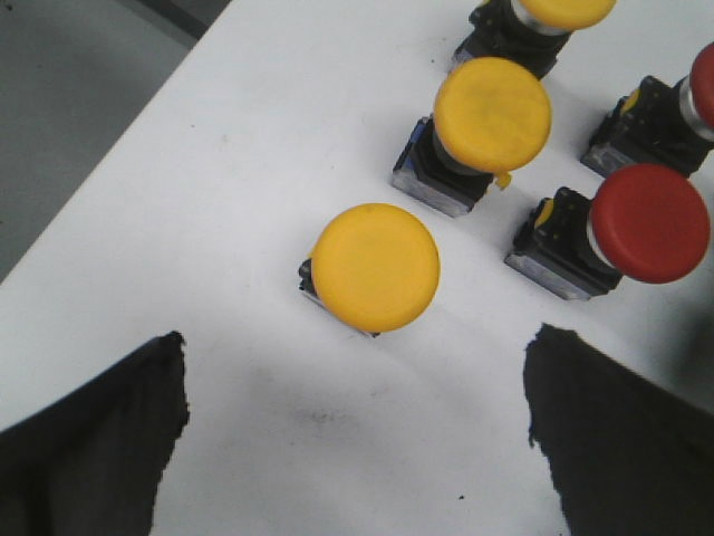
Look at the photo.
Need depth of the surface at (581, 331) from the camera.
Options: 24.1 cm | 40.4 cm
24.1 cm
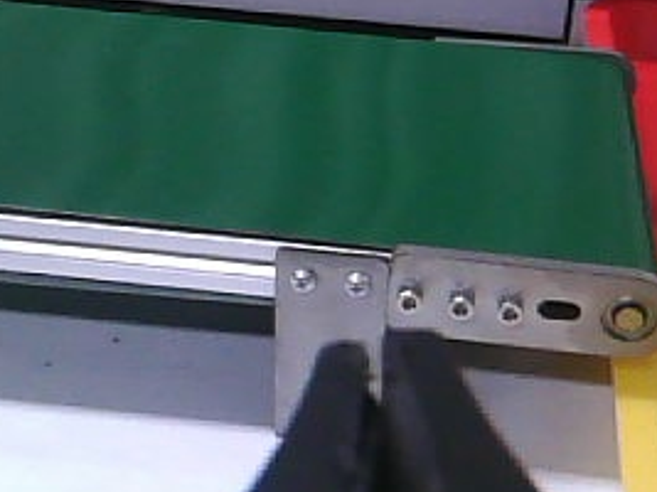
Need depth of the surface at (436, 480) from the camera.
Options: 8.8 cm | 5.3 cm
8.8 cm
